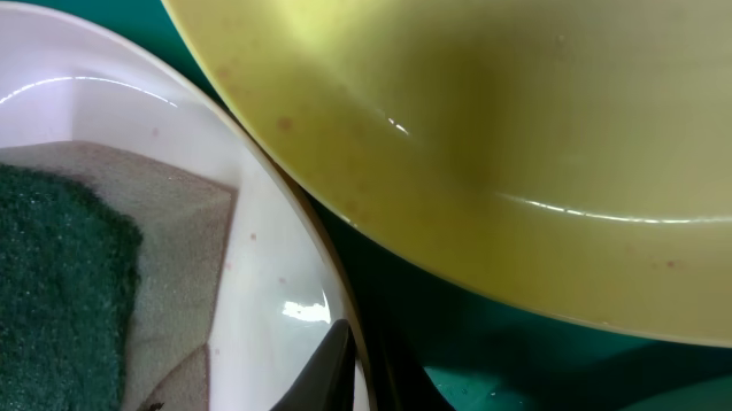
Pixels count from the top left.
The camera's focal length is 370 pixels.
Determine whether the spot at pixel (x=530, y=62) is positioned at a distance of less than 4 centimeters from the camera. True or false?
False
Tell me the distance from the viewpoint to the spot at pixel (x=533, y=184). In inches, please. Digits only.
3
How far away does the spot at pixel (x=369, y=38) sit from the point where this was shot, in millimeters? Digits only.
80
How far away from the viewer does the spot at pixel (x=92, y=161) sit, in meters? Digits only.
0.09
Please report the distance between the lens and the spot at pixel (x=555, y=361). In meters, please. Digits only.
0.09
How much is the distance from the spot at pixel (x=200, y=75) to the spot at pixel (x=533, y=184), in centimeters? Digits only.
8
